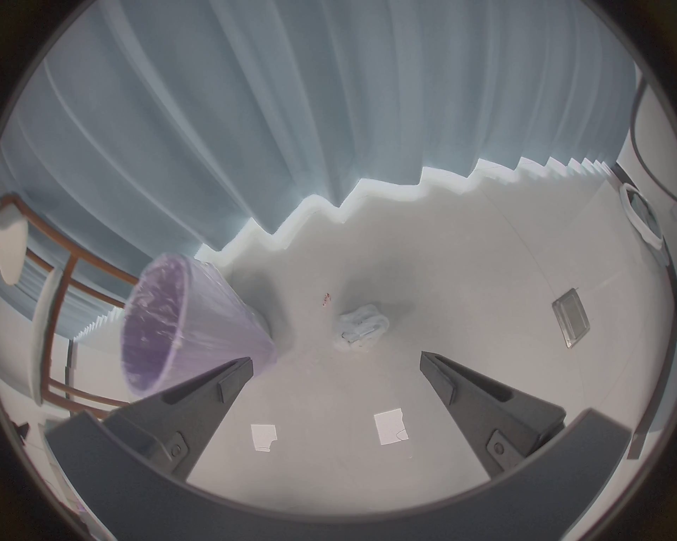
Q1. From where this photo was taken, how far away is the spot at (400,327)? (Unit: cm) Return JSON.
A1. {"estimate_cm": 34.1}

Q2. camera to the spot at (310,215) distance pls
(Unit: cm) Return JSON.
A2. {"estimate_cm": 55.1}

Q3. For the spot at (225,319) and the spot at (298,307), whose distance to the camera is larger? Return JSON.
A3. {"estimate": "spot at (298,307)"}

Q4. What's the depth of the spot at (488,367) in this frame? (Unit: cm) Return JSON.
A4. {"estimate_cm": 25.7}

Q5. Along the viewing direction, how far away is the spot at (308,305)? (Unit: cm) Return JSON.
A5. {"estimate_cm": 41.0}

